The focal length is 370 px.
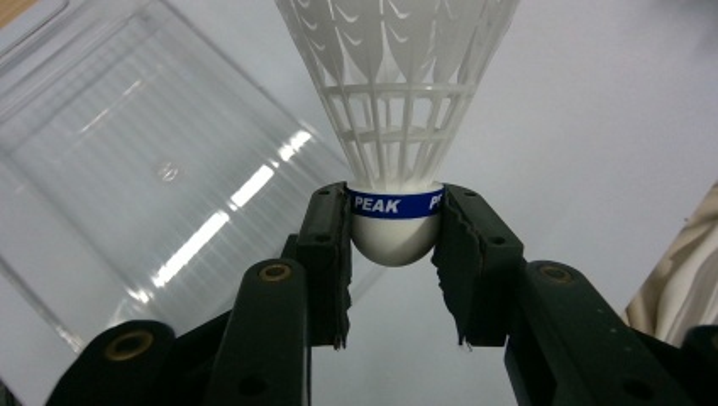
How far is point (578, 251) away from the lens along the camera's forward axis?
0.869 feet

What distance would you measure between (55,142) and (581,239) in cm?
39.7

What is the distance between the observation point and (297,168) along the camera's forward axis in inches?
10.77

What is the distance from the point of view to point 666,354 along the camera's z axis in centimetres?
6.1

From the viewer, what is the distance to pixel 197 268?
0.845 feet

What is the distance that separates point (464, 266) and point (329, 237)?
30 millimetres

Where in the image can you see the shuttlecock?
(395,109)

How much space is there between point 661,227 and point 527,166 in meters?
0.106

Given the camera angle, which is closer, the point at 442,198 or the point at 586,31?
the point at 442,198

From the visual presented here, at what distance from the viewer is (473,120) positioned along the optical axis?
0.284m

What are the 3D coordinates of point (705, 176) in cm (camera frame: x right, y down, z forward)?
(26.2, -2.0, 27.7)

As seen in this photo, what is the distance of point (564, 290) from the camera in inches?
2.56

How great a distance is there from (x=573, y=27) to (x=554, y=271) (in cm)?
31.5

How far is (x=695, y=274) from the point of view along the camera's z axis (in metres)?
0.298

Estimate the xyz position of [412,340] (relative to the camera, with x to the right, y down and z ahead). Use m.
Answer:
(0.036, 0.094, 0.251)

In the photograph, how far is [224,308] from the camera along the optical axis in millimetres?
253

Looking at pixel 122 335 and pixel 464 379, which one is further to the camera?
pixel 464 379

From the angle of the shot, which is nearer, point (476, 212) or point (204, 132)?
point (476, 212)
